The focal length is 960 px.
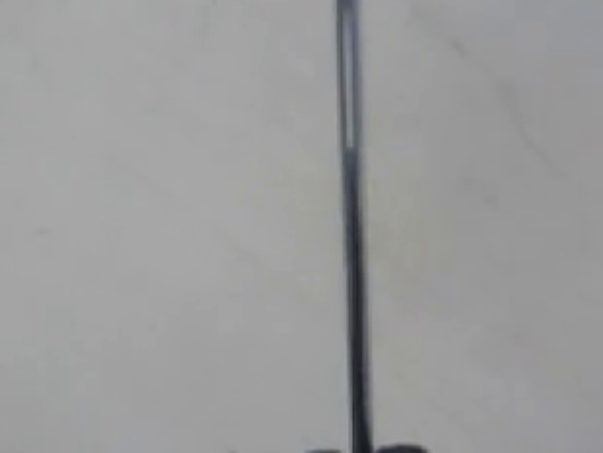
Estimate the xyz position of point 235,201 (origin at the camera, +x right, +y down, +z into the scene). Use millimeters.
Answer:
(-12, -5, 182)

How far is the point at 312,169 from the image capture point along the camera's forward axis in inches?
6.91

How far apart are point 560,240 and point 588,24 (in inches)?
1.38

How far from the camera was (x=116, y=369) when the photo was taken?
0.199 meters

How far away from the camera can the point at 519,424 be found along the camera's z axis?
0.167 m

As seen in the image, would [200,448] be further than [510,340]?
Yes

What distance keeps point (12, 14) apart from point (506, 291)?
109 mm

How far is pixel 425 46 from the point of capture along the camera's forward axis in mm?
164

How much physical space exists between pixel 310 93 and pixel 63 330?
0.241 feet

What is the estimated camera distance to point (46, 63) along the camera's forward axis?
0.634ft

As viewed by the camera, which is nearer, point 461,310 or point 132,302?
point 461,310

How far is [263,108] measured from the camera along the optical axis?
0.582 ft

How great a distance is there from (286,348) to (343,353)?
0.012 metres

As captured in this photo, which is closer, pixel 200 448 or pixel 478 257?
pixel 478 257

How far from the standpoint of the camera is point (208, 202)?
0.606ft

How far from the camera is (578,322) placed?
0.527ft

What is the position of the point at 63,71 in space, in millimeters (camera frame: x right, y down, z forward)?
(-46, -30, 192)

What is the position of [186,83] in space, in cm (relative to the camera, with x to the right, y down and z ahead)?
(-2.1, -2.7, 18.2)

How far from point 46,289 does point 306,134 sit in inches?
2.63

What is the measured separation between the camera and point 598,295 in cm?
15.9

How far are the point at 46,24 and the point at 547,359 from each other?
0.374 feet
